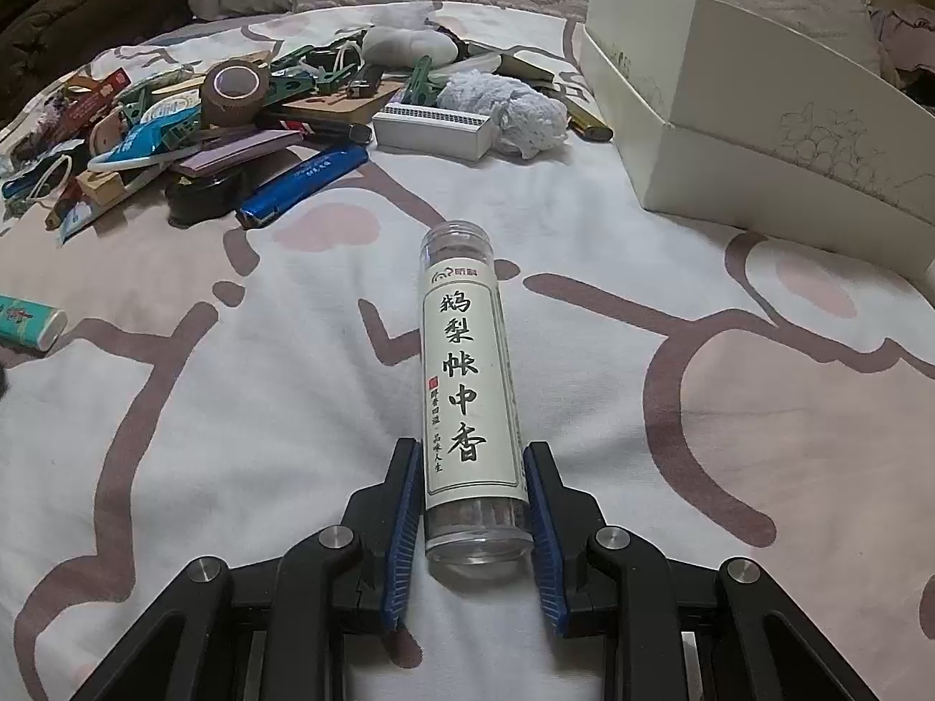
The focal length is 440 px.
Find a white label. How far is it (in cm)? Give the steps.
Pixel: (468, 398)
Endpoints: (424, 385), (509, 377)
Size in pixels = √((509 − 424)² + (385 − 377)²) = 85 px
Actual size ≈ 2.1 cm
Depth = focal length × actual size / size in pixels = 440 × 2.1 / 85 = 10.9 cm
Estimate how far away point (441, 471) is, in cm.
9.5
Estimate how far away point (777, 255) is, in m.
0.185
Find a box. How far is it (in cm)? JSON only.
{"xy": [739, 120], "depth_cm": 16.4}
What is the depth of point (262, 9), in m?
0.683
